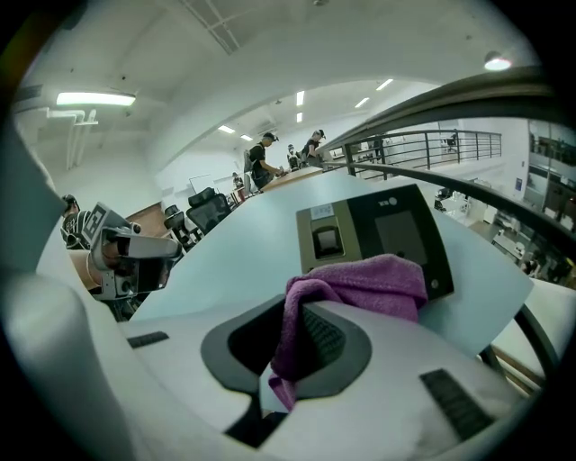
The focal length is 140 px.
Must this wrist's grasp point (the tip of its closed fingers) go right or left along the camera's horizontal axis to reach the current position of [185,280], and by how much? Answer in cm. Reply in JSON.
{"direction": "left", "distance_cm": 28.6}

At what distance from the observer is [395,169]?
1.498 ft

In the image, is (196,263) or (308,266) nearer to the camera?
(308,266)

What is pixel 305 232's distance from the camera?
15.7cm

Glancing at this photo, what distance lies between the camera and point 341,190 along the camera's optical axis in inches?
21.82

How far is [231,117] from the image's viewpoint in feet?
6.712

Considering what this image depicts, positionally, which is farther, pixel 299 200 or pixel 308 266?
pixel 299 200

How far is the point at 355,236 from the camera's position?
132 millimetres

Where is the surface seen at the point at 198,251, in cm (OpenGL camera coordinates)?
(-35.7, -9.4, -46.9)

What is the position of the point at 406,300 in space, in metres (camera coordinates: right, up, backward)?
(0.093, -0.058, -0.080)

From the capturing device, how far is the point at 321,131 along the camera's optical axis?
8.628 feet

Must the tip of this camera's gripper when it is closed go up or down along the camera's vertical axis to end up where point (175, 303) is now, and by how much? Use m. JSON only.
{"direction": "down", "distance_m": 0.126}

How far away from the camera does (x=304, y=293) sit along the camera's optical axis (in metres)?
0.094

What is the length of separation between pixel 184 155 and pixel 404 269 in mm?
5495

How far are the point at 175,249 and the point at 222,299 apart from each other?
12.7 cm

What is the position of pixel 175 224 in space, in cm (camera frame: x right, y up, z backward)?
(-251.2, 6.8, -245.4)

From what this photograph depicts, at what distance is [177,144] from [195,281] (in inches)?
140.57

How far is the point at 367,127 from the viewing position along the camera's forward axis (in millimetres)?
498

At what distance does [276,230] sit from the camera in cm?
40.7

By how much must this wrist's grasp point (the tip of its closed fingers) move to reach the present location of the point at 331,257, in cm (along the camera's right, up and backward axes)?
(5.0, 2.2, -2.8)

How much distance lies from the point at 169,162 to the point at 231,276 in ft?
13.092

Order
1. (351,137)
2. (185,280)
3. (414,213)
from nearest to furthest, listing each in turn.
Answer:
1. (414,213)
2. (185,280)
3. (351,137)

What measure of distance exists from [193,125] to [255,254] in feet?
11.054

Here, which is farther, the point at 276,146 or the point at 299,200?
the point at 276,146

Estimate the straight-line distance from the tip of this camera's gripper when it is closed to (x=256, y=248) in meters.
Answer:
0.263

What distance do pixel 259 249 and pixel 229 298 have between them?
0.474 ft

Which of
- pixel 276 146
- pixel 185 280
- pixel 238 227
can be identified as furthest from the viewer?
pixel 276 146
